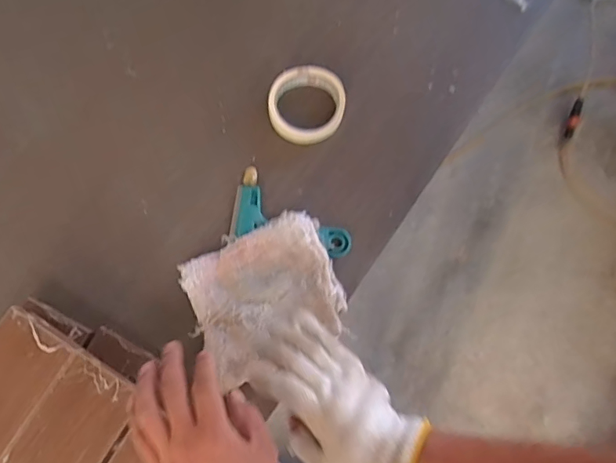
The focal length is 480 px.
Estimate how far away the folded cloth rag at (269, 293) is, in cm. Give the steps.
Endpoints: (198, 328), (331, 261)
True size ~ 16.7 cm
Size in the image = sqrt((331 - 198)**2 + (328 - 261)**2) = 149 px
Depth = focal length * true size / size in the image = 480 * 16.7 / 149 = 53.8 cm
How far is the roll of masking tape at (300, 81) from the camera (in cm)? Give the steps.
Endpoints: (306, 65), (306, 145)
True size ~ 10.1 cm
Size in the image = 145 - 65 = 80 px
Depth = focal length * true size / size in the image = 480 * 10.1 / 80 = 60.6 cm
